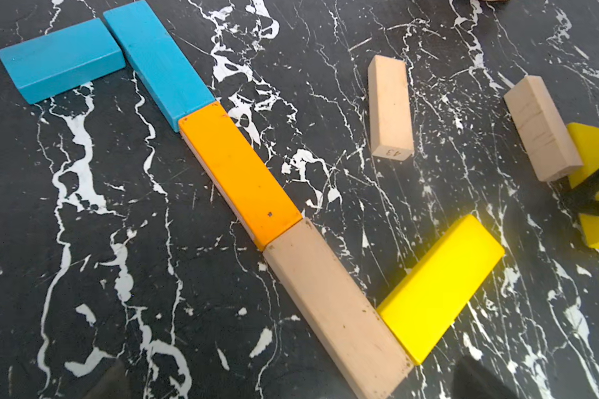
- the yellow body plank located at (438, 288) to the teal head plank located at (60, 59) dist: 25.0 centimeters
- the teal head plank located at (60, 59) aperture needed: 3.3 centimeters
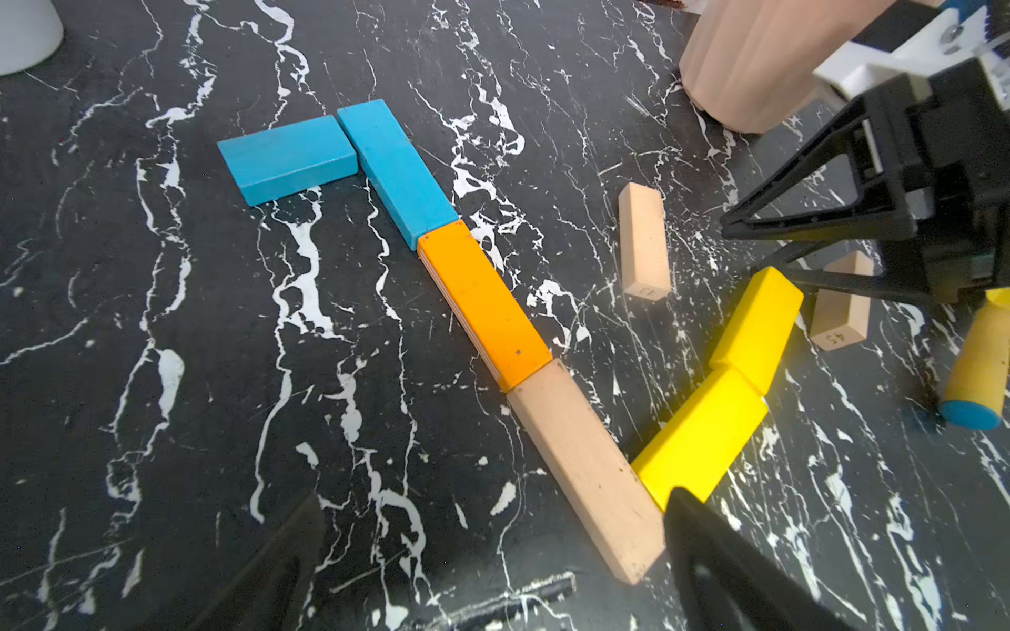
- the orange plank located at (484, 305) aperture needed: 3.0 centimeters
